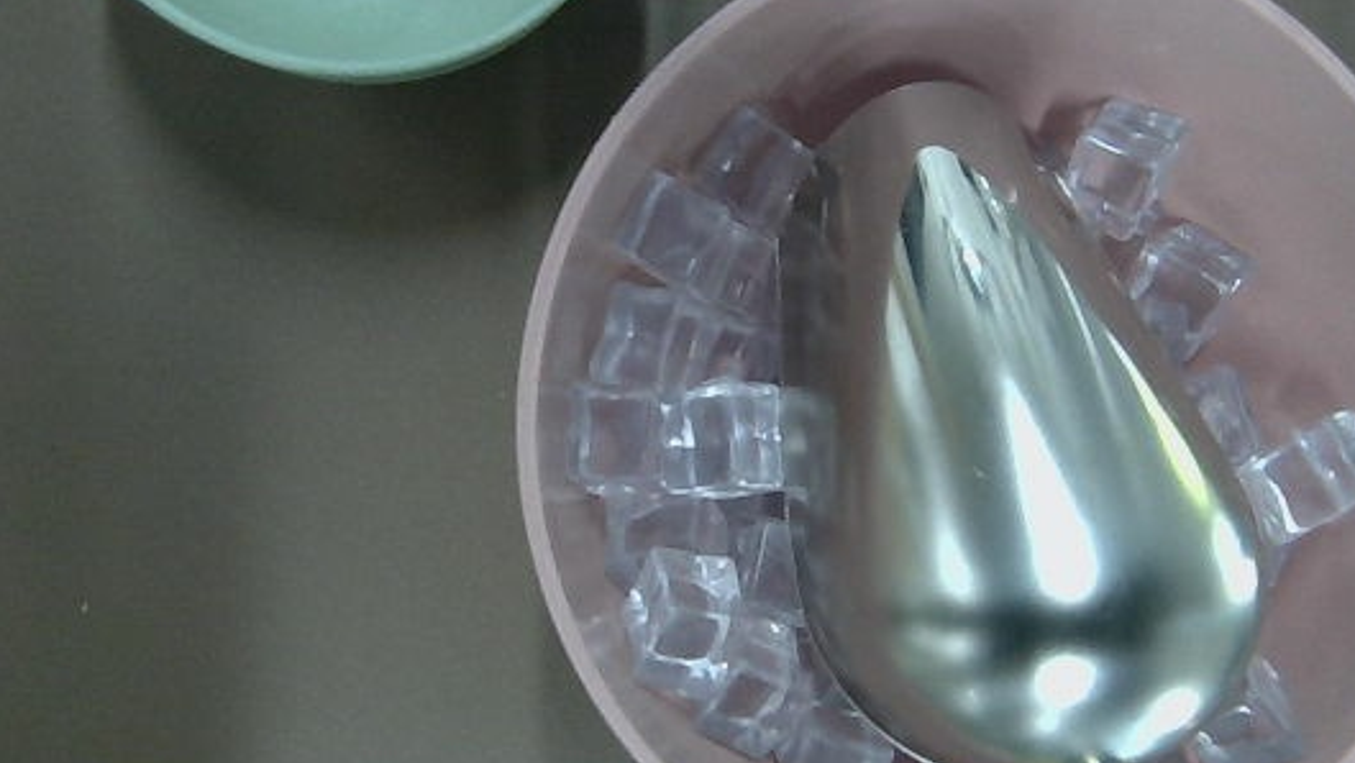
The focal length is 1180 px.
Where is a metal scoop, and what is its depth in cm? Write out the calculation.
Pixel: (1030, 582)
Edges: (850, 696), (1221, 454)
Size in pixels = sqrt((1221 - 850)^2 + (696 - 454)^2) = 443 px
Actual size: about 9.0 cm
Distance from the camera = focal length * actual size / size in pixels = 1180 * 9.0 / 443 = 24.0 cm
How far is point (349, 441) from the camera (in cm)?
30.8
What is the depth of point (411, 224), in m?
0.311
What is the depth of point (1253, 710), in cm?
26.0
